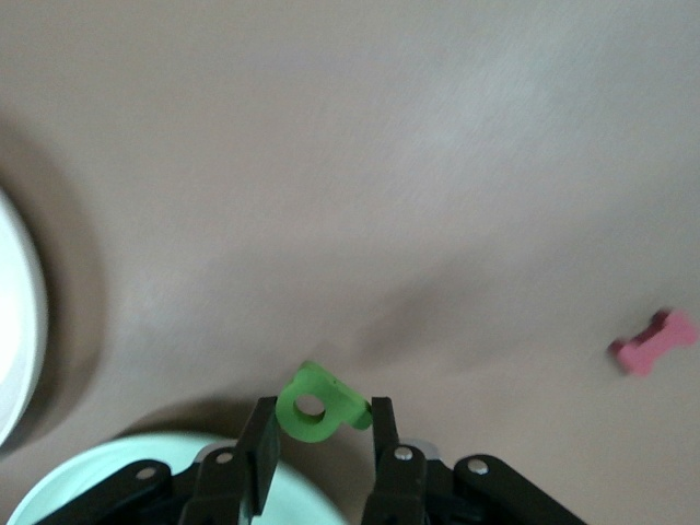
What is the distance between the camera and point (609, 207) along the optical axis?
0.628 ft

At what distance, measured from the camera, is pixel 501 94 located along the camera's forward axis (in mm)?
190

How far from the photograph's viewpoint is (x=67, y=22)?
0.667 feet

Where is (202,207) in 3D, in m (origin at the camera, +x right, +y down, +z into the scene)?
(-0.074, -0.028, 0.208)

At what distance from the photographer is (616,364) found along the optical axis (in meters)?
0.199

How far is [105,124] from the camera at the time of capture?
0.681 ft

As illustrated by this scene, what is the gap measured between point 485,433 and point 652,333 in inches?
3.55

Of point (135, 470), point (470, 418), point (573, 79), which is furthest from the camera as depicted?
point (470, 418)

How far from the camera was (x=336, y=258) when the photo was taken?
205mm

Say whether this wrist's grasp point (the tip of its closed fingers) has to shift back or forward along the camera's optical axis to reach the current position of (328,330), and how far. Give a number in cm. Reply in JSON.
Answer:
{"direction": "forward", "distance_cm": 4.6}

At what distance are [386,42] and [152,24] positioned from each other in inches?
4.41

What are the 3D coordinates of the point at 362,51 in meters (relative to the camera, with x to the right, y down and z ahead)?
(0.005, -0.097, 0.193)

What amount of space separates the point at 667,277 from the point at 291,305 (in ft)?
0.579

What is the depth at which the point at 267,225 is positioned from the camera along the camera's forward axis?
0.206m

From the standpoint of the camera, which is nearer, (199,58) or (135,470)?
(135,470)

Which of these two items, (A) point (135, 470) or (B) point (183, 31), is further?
(B) point (183, 31)

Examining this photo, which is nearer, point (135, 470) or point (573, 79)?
point (135, 470)

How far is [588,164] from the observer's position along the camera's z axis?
19.0cm

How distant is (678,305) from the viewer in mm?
194

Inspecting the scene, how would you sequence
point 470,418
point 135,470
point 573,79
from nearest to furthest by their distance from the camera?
point 135,470, point 573,79, point 470,418

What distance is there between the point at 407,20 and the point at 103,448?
245 millimetres

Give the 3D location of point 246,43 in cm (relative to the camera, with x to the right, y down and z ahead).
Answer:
(-5.0, -10.4, 19.7)

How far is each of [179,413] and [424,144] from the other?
0.185 metres

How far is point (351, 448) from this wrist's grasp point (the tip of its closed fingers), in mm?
63

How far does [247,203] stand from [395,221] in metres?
0.072

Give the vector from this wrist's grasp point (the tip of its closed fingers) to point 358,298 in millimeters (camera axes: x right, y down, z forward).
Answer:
(14, -43, 42)

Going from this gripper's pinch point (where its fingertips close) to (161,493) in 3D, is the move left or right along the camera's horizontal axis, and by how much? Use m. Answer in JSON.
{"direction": "left", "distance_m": 0.037}
